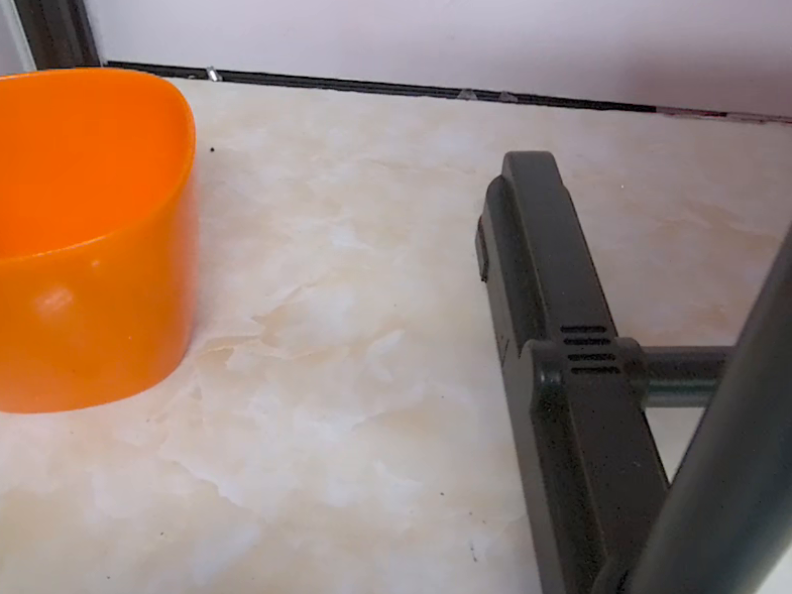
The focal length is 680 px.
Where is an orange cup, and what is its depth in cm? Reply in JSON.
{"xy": [1, 218], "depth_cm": 27.7}
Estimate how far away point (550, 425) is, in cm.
20.9
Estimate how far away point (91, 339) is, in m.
0.22
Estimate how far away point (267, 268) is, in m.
0.29
